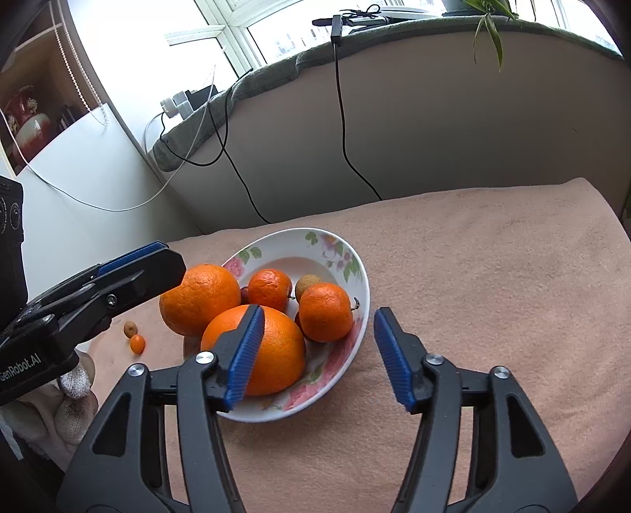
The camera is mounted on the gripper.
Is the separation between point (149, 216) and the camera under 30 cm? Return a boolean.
false
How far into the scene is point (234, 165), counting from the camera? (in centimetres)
43.1 cm
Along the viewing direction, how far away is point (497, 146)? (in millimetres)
277 mm
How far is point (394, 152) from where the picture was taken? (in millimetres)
343 mm
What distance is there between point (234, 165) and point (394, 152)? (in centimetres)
29.3 cm
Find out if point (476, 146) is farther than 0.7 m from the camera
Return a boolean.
false
